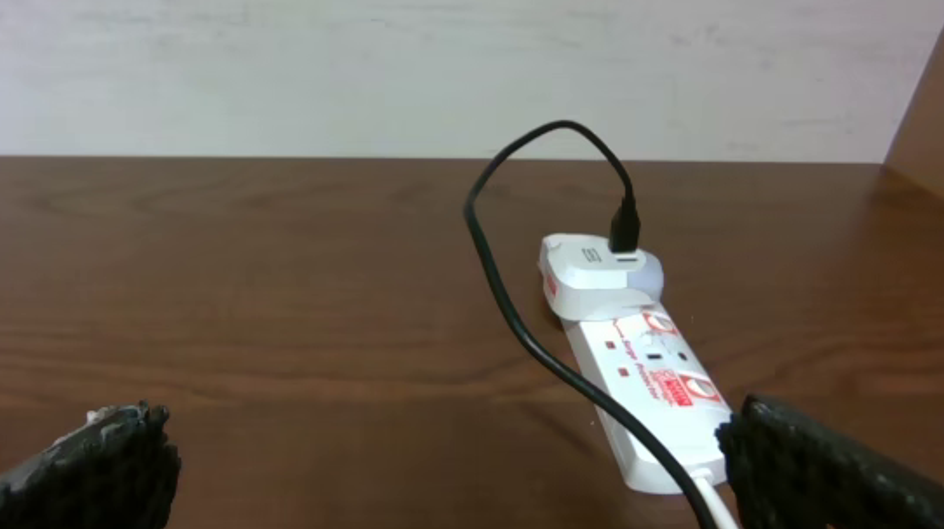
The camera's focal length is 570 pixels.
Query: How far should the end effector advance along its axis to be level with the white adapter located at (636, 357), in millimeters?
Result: 189
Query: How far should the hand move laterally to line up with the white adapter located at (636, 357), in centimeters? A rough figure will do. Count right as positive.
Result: 11
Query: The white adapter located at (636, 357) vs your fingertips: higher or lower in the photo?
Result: higher
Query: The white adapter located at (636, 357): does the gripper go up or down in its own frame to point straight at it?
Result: down
